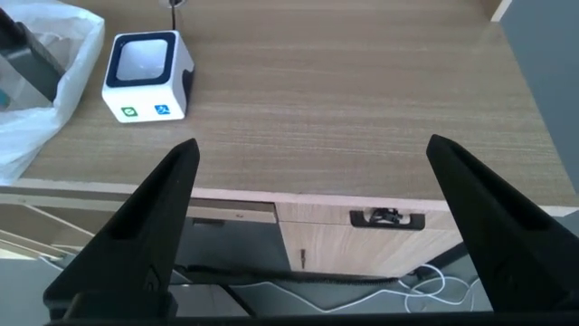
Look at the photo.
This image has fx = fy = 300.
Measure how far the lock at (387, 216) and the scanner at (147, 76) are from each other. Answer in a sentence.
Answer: Going straight from the lock at (387, 216) to the scanner at (147, 76) covers 0.377 meters.
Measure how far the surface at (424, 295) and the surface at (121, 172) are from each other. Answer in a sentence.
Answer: Going straight from the surface at (424, 295) to the surface at (121, 172) covers 1.034 meters.
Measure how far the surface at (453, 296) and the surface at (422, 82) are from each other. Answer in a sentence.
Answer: Going straight from the surface at (453, 296) to the surface at (422, 82) covers 0.887 meters.
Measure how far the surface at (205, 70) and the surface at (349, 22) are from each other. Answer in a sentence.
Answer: Going straight from the surface at (205, 70) to the surface at (349, 22) covers 0.257 meters.
